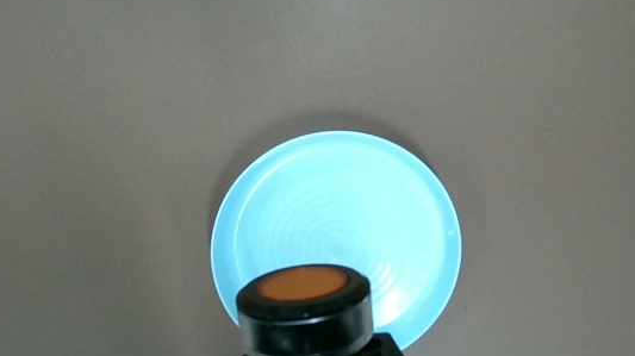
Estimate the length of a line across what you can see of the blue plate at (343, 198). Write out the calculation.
Actual size ≈ 18.3 cm
Opposite edges: (218, 213), (460, 253)
Apparent size = sqrt((460 - 218)^2 + (253 - 213)^2) = 245 px
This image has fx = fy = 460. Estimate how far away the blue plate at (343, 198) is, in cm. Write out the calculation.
Distance = focal length * actual size / apparent size = 460 * 18.3 / 245 = 34.4 cm
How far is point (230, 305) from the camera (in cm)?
35.0
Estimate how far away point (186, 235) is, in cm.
34.9
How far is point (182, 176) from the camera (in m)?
0.339
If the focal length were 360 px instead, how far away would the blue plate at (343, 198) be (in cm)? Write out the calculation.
Distance = focal length * actual size / apparent size = 360 * 18.3 / 245 = 26.9 cm
